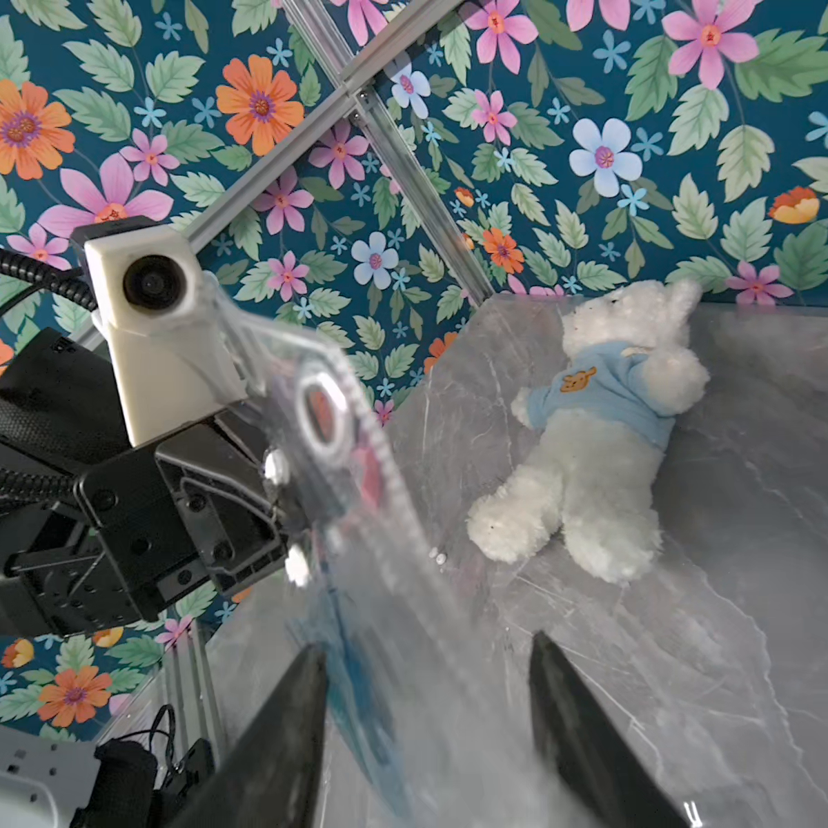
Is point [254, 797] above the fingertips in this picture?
No.
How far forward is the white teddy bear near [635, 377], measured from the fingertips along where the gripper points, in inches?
Roughly 12.1 in ahead of the tips.
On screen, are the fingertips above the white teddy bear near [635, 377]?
No.
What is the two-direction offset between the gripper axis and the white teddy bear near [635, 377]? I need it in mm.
It's 187 mm right and 73 mm down.
